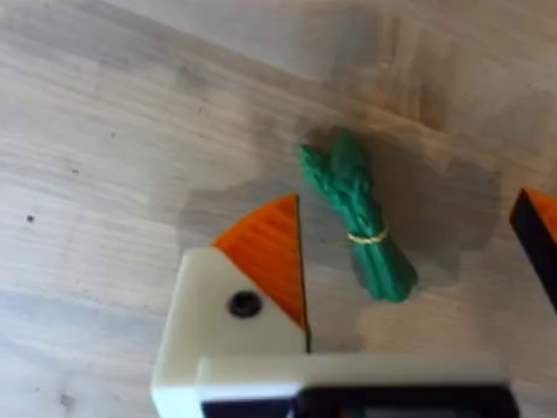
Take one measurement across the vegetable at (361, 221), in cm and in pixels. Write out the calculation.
True size ≈ 8.9 cm
Opposite edges: (327, 148), (399, 302)
Size in the image = √((399 - 327)² + (302 - 148)²) = 170 px
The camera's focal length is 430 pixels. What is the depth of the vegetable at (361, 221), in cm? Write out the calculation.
Depth = focal length · true size / size in the image = 430 · 8.9 / 170 = 22.5 cm
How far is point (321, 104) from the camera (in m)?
0.223
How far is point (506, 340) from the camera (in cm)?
27.8
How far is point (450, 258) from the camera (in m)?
0.257
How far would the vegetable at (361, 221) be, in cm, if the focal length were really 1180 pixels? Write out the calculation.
Depth = focal length · true size / size in the image = 1180 · 8.9 / 170 = 61.8 cm
